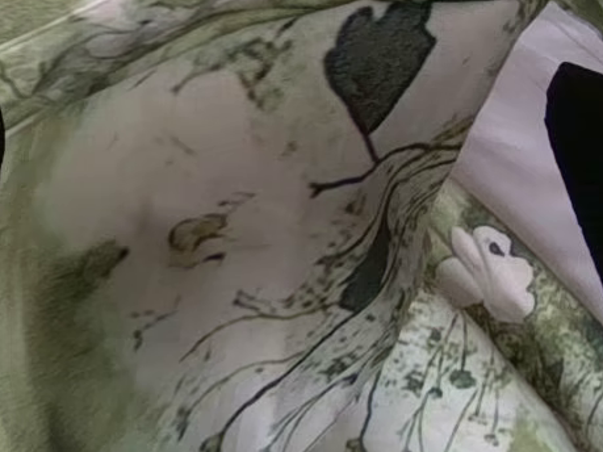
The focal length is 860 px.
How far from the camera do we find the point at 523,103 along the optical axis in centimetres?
43.7

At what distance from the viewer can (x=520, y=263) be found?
37.4 centimetres

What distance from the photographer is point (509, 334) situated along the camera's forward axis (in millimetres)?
362

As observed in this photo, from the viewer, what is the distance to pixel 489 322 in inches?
14.26

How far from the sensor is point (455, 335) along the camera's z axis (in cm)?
32.2

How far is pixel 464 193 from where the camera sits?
0.381 metres

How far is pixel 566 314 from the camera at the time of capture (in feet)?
1.201

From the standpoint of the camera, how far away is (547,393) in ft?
1.171

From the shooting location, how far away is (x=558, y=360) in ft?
1.181
